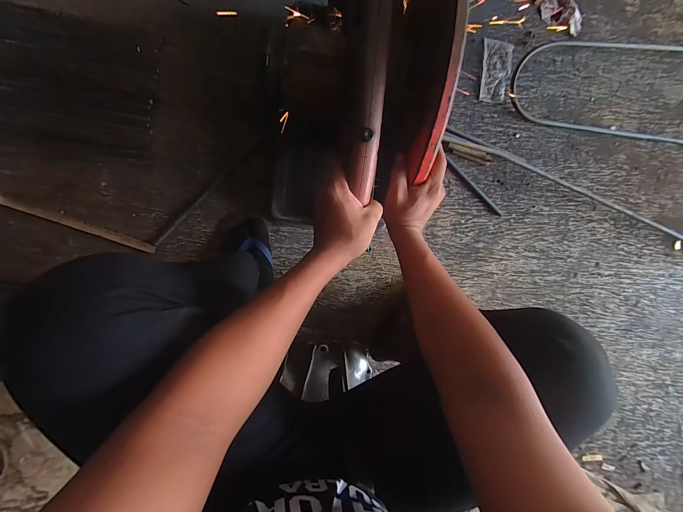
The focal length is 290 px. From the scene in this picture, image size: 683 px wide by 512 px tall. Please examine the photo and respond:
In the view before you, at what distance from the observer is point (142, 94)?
1.984 feet

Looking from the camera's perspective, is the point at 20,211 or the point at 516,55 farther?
the point at 516,55

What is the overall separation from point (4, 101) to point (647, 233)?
1524 millimetres

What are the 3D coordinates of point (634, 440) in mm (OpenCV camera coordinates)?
(857, 540, 853)

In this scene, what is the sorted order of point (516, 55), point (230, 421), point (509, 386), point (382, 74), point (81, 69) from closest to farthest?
point (230, 421) → point (509, 386) → point (382, 74) → point (81, 69) → point (516, 55)

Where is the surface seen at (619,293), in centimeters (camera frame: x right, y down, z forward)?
(76.5, 10.4, 80.4)

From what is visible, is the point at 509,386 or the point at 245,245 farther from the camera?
the point at 245,245

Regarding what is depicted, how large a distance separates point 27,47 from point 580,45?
1.238 metres

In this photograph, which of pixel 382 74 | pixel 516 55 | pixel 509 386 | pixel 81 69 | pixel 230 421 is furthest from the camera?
pixel 516 55

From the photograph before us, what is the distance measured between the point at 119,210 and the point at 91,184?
0.073m

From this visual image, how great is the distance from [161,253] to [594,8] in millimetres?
1218

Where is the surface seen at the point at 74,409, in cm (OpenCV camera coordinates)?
(-19.1, 11.0, 21.0)

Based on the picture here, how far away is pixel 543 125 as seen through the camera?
744 millimetres

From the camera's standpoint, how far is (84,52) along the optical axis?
1.871 feet

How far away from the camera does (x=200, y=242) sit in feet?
2.172

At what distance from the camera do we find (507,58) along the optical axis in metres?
0.719

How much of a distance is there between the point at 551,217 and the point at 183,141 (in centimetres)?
91.4

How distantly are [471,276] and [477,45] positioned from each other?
0.567 meters

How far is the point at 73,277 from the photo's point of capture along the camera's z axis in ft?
0.769

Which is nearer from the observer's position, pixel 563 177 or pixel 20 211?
pixel 20 211

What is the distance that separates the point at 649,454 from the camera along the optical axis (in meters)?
0.867

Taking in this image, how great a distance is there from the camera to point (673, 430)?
86.9 cm

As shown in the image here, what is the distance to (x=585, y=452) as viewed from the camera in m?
0.828
